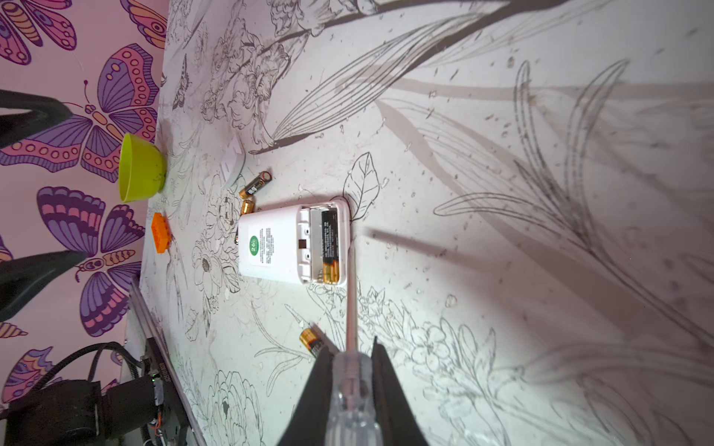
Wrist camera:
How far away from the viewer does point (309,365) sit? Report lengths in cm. 19.1
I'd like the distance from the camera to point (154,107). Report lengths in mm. 551
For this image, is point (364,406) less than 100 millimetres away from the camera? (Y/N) Y.
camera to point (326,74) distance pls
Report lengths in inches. 7.5
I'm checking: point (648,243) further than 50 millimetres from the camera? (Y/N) Y.
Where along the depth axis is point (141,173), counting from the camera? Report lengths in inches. 16.1
